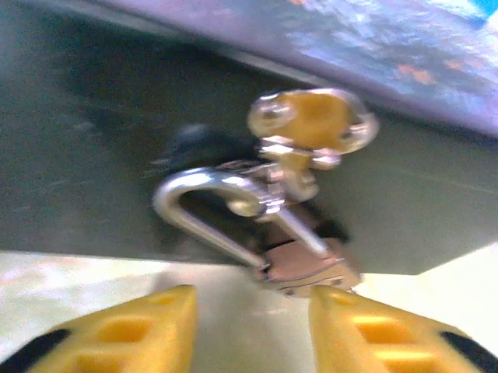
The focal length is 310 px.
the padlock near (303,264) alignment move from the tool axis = right: 0.6 inches, then up: 0.2 inches
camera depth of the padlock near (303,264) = 3.8 inches
